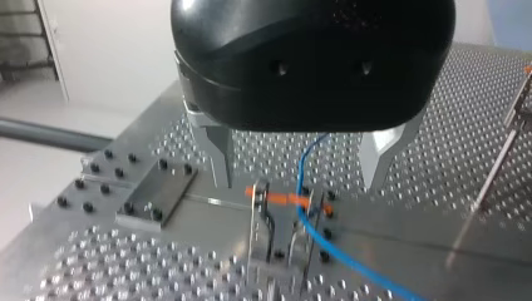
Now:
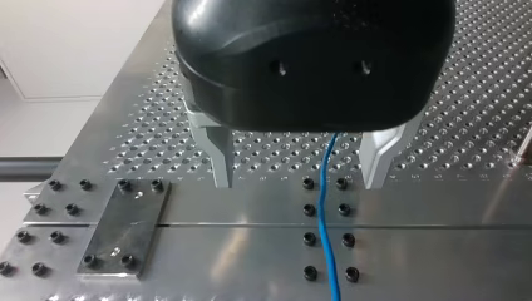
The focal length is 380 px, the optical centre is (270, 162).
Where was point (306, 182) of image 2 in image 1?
[304, 189]
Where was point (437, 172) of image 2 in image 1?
[408, 202]
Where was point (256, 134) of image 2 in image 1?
[271, 149]
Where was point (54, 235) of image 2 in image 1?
[103, 187]
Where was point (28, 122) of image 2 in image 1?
[66, 122]
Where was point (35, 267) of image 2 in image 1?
[85, 205]
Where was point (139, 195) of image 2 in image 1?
[172, 172]
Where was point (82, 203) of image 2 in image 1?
[126, 171]
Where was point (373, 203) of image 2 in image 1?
[352, 213]
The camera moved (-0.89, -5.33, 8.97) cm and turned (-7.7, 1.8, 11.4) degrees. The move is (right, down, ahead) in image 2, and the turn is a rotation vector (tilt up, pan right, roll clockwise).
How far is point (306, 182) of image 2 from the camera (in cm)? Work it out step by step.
In image 1: (304, 189)
Lens distortion: small
With the camera's turn undone = (304, 189) rotated by (7.7, -1.8, -11.4) degrees = (292, 132)
Parallax in y = 132 - 182 = -50 px
Pixels from centre = 132 - 162 = -30 px
Depth = (focal length · move down - pixels from centre · move ahead) / parallax = (380 · (-5.33) - (-30) · 8.97) / (-50) = (-2025.4 - (-269.1)) / (-50) = -1756.3 / (-50) = 35.1 cm
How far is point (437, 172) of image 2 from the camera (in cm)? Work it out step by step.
In image 1: (408, 202)
Lens distortion: small
With the camera's turn undone = (408, 202) rotated by (7.7, -1.8, -11.4) degrees = (395, 124)
Parallax in y = 124 - 172 = -48 px
Pixels from centre = 124 - 162 = -38 px
Depth = (focal length · move down - pixels from centre · move ahead) / parallax = (380 · (-5.33) - (-38) · 8.97) / (-48) = (-2025.4 - (-340.86)) / (-48) = -1684.54 / (-48) = 35.1 cm
